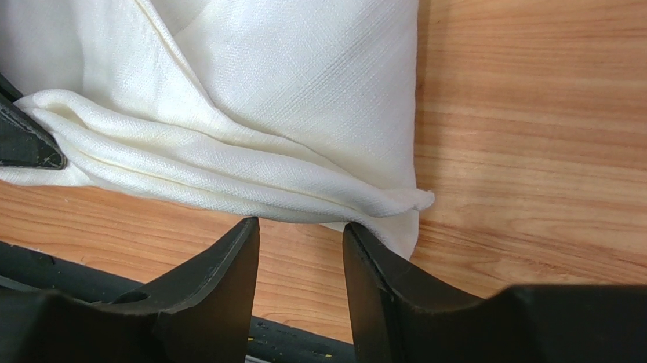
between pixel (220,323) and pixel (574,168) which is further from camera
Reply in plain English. The more distant is pixel (574,168).
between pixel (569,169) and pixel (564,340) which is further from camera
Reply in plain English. The more distant is pixel (569,169).
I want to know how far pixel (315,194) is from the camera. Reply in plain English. Looks like 144 mm.
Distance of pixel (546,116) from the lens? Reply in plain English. Roughly 150 mm from the viewpoint.
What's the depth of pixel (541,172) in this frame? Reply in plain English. Pixel (541,172) sits about 154 mm away.
